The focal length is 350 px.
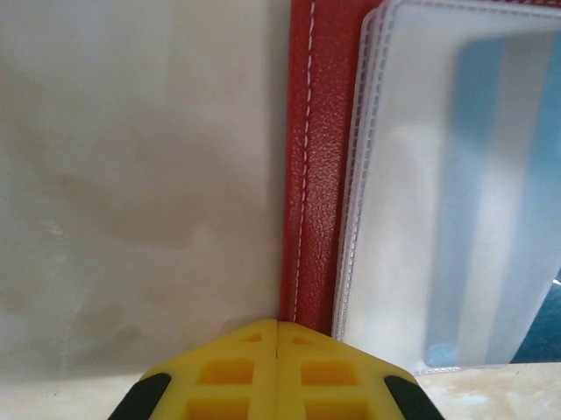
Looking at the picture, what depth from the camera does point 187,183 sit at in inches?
2.85

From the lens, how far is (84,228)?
0.234ft

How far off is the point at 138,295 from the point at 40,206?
0.028m

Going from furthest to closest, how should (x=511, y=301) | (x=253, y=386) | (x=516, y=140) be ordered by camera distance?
(x=511, y=301)
(x=516, y=140)
(x=253, y=386)

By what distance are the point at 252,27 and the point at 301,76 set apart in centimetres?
1.3

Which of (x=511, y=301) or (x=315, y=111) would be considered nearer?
(x=315, y=111)

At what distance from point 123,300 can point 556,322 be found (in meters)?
0.137

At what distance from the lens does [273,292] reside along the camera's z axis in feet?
0.292

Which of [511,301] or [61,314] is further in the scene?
[511,301]

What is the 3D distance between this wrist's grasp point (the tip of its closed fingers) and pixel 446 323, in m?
0.052

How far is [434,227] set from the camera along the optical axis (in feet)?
0.283

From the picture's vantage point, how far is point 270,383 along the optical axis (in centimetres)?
6.1

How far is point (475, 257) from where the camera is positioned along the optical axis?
0.094 m

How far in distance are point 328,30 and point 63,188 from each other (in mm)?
60

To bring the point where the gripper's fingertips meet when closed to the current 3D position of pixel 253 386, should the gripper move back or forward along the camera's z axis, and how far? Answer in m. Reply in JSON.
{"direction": "back", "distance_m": 0.034}

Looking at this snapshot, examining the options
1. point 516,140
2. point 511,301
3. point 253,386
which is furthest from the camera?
point 511,301

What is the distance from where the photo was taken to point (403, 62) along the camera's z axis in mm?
68

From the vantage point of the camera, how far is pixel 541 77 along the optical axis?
76mm

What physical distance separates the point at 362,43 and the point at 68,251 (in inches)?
2.90

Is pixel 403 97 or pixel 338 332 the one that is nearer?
pixel 403 97

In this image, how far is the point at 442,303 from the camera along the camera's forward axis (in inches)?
3.89

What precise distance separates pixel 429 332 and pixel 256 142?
0.078m

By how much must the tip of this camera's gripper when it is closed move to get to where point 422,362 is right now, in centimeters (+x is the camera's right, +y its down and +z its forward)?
(4.7, 1.4, 1.7)

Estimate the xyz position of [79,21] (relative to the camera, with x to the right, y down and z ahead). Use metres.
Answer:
(-0.033, -0.032, 0.057)

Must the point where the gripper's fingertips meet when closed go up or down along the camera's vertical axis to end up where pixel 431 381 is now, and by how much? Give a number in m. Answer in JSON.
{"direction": "down", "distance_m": 0.025}

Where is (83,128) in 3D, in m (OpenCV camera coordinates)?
(-0.036, -0.016, 0.064)

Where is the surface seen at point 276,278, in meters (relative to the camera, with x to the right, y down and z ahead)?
(0.000, 0.017, 0.087)
